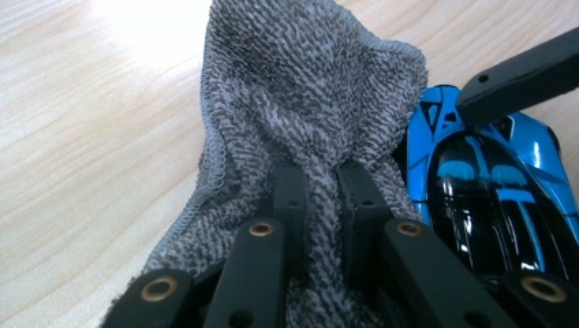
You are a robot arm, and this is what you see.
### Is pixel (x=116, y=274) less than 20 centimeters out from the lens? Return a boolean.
true

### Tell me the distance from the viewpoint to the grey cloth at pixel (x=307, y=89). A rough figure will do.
8 centimeters

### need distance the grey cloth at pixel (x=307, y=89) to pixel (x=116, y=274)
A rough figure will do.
9 centimeters

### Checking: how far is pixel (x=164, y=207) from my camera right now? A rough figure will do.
12 centimeters

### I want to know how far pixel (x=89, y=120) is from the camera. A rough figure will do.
13 centimeters

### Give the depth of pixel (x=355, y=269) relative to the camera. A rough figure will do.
8 centimeters

